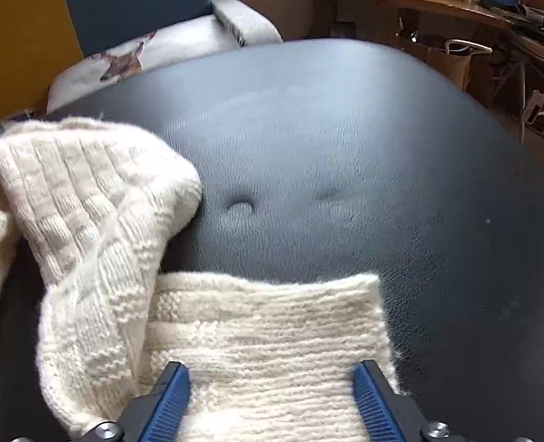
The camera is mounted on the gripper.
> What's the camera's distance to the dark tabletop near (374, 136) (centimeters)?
24.0 centimeters
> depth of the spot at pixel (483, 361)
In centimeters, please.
12.0 centimeters
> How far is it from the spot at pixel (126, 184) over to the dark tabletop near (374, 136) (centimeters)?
18.3 centimeters
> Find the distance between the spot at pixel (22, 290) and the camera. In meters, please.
0.161 meters
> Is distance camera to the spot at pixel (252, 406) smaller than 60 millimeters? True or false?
false
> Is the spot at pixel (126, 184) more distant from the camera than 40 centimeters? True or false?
false
